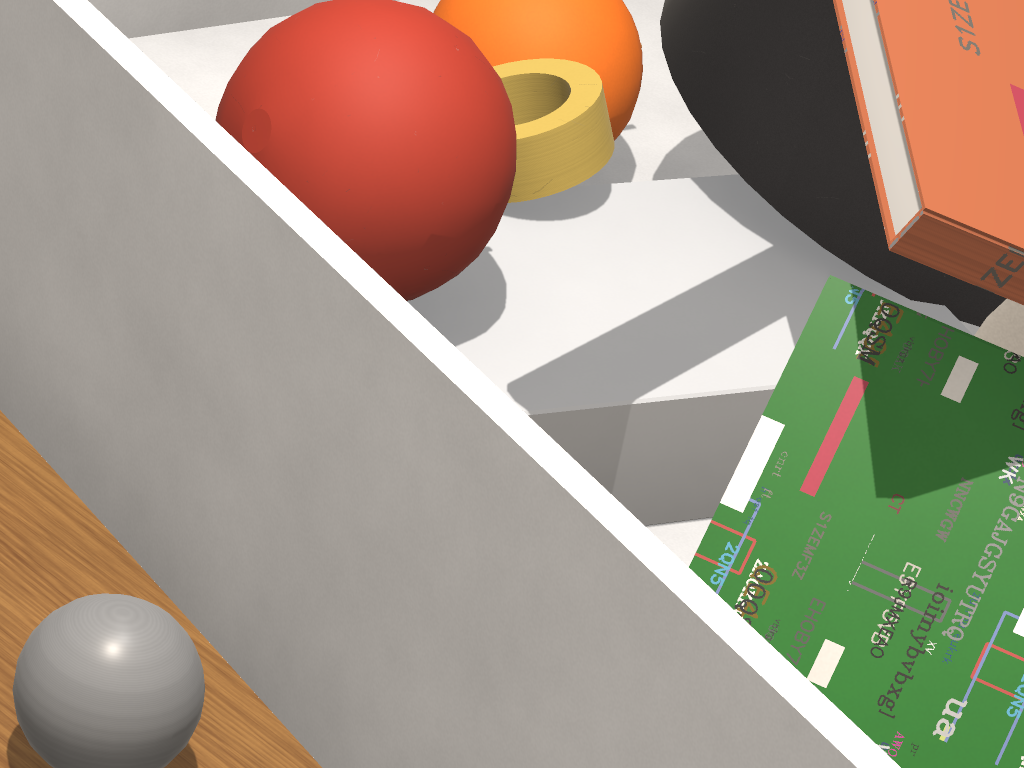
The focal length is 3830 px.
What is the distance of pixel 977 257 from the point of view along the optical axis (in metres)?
0.861

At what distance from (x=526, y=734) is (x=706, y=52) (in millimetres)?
297

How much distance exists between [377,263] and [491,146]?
0.041m

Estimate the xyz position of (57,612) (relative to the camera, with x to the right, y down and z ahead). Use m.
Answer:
(-0.104, 0.052, 0.876)

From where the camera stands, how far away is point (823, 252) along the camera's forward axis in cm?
107.6

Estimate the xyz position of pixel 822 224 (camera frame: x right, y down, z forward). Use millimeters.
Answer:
(86, -44, 1058)

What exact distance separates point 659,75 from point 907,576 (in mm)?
377

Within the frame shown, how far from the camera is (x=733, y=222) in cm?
108.0

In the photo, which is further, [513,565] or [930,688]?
[930,688]

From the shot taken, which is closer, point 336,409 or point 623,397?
point 336,409

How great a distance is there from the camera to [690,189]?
3.581ft

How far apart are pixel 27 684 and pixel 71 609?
0.065 feet

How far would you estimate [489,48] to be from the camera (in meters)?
1.125

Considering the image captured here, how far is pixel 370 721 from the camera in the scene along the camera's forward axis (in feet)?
2.916

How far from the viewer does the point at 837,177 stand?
1051mm

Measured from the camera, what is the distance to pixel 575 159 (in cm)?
105.2

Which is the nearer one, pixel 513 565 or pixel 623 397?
pixel 513 565
